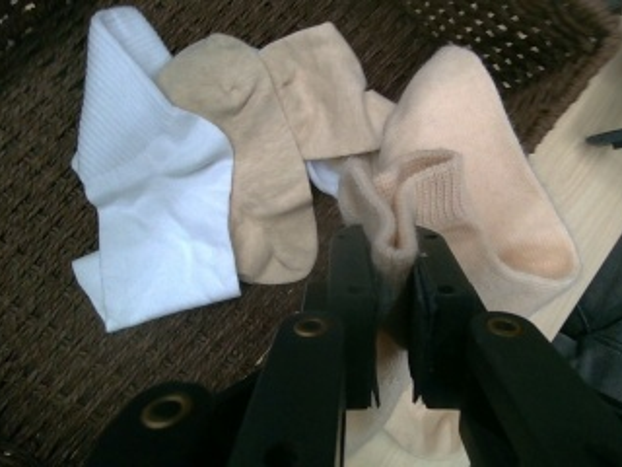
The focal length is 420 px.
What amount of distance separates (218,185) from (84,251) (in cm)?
9.3

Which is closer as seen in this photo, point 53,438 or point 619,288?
point 53,438

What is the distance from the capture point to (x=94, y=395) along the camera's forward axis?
0.27 meters

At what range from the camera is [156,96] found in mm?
248

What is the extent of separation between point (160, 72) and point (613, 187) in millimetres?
358

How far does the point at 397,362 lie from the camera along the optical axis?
0.10m

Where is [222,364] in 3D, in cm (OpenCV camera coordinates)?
(-5.7, 8.5, 27.9)

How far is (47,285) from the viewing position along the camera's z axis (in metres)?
0.27

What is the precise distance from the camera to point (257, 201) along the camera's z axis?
0.875ft

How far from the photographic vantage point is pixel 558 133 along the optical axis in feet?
1.08

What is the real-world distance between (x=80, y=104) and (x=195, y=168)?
0.275 feet

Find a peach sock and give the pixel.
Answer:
(475, 205)

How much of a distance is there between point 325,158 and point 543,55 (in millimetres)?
144

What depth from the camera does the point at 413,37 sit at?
0.997ft

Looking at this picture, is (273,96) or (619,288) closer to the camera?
(273,96)

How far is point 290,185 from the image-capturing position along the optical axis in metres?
0.27

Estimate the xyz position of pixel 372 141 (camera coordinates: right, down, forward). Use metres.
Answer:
(0.039, -0.058, 0.263)
